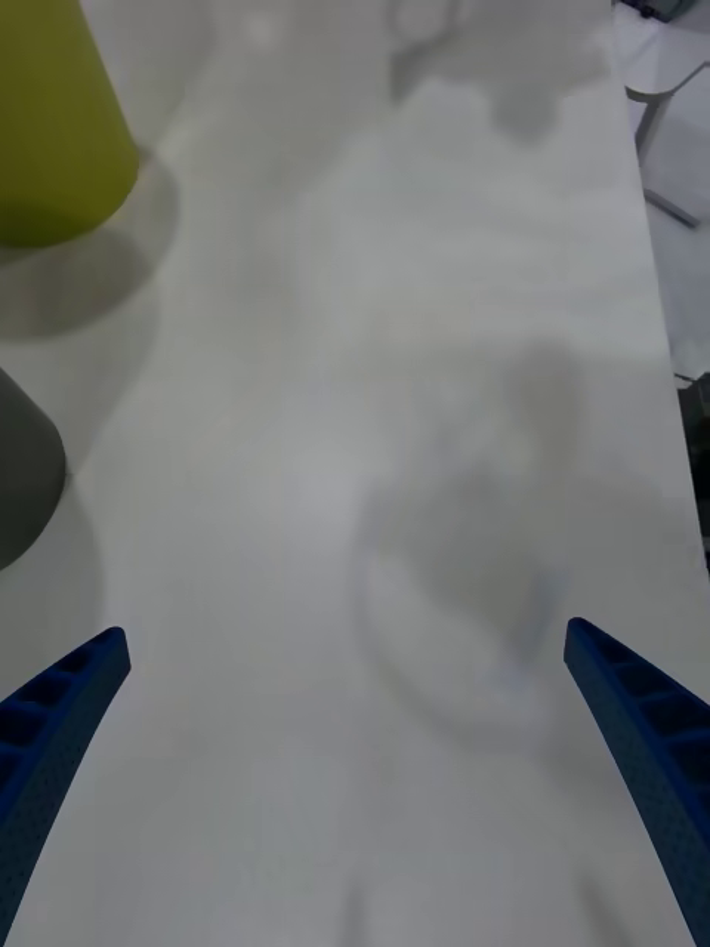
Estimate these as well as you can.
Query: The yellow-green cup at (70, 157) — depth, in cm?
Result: 44.2
